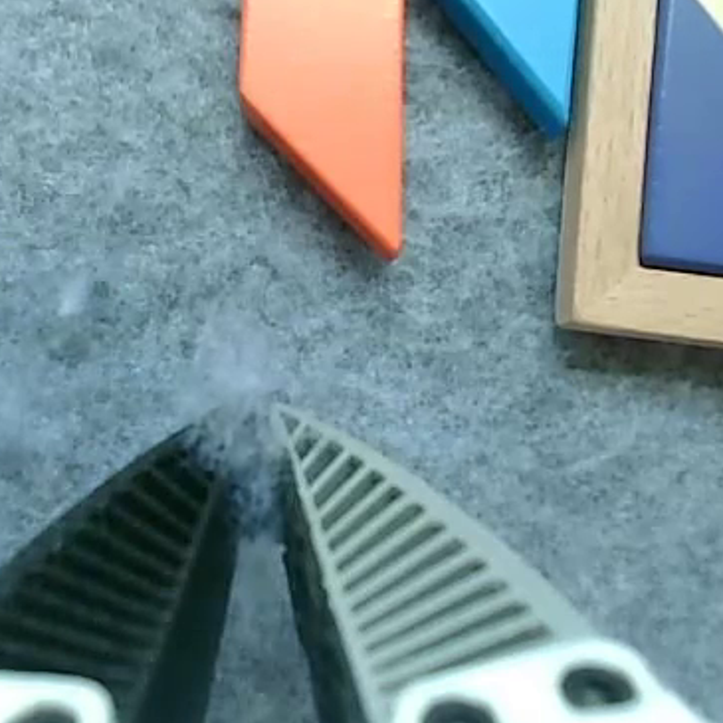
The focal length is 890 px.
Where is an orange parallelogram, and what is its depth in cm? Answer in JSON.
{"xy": [321, 32], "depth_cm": 13.6}
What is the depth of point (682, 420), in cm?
13.9
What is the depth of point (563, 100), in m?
0.137
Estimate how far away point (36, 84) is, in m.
0.143
